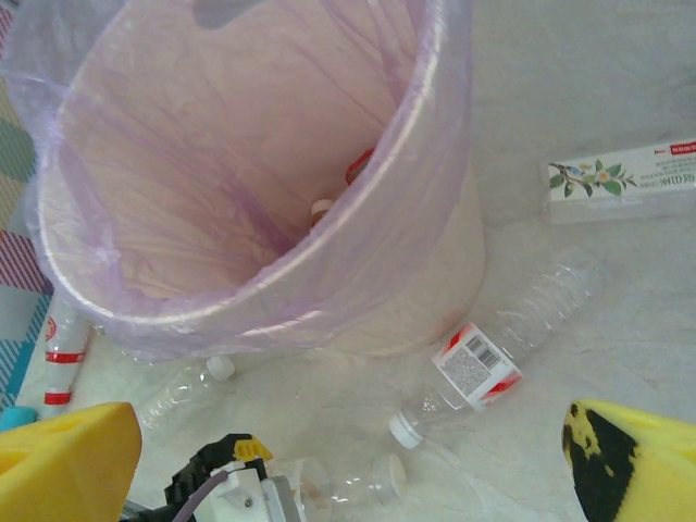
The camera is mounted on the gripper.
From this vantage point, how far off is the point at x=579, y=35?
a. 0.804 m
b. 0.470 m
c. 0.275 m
b
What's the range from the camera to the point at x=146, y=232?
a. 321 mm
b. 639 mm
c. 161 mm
a
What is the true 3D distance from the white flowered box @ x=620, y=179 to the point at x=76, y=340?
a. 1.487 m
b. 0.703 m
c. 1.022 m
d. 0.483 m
b
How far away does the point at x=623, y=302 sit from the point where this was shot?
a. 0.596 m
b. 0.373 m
b
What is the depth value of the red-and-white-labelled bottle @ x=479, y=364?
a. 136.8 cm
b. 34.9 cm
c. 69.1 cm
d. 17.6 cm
b
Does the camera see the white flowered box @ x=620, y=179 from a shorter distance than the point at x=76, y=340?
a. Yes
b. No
a
